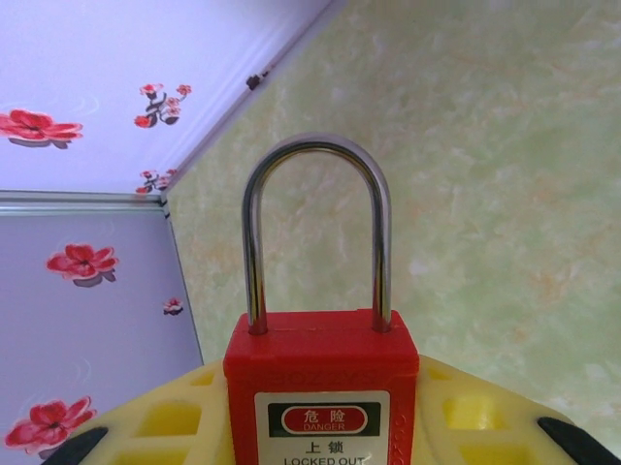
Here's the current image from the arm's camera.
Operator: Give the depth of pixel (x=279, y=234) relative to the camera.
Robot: 0.526 m
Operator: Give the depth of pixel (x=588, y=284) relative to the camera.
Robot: 0.282 m
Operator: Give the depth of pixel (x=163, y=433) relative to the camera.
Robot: 0.068 m
